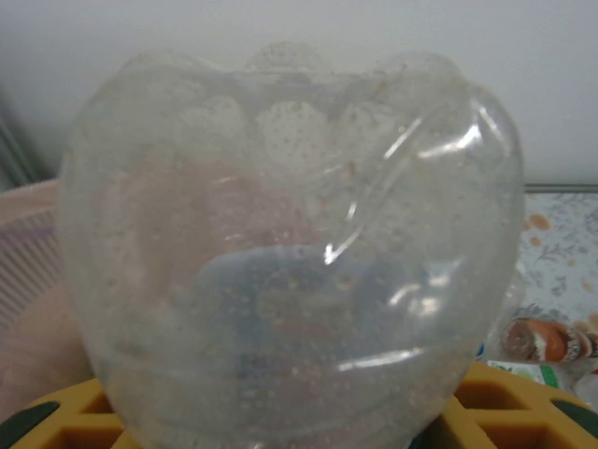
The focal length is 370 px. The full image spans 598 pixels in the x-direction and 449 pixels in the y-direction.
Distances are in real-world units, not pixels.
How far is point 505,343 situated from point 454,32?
447mm

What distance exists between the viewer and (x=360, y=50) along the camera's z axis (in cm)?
50.9

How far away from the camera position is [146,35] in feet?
1.51

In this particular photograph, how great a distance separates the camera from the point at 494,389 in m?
0.07

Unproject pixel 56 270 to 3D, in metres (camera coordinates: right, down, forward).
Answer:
(-0.175, 0.034, 0.267)

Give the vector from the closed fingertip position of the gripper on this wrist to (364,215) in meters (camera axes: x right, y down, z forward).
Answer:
(0.035, -0.040, 0.103)

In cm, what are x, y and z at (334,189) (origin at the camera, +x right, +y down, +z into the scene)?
(2.0, -1.8, 19.2)

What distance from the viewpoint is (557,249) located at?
667 millimetres

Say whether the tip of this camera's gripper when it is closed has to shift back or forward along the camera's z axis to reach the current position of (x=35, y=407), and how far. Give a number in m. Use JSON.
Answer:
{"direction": "back", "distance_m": 0.030}

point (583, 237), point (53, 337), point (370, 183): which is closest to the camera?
point (370, 183)

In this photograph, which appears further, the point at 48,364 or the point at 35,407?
the point at 48,364

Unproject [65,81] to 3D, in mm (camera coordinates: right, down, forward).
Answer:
(-316, -197, 502)

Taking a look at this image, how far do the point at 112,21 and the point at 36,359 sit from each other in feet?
1.27

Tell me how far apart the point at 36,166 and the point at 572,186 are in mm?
1067

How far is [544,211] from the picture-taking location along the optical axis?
0.72 m

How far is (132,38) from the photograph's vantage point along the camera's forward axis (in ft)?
1.52

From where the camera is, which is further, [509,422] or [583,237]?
[583,237]

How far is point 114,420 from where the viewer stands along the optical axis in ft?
0.20

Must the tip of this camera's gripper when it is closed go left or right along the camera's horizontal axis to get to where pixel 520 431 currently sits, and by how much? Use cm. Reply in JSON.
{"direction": "right", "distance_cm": 3.4}

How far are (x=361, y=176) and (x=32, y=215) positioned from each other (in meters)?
0.21

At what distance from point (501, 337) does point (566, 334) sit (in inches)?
3.16

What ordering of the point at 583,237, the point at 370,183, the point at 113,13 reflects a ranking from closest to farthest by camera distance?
the point at 370,183 → the point at 113,13 → the point at 583,237

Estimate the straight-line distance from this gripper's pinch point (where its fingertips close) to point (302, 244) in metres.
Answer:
0.09

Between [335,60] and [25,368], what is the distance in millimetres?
497

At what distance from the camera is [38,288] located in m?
0.26

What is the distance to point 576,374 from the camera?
0.50 meters

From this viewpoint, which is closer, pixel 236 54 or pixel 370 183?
pixel 370 183
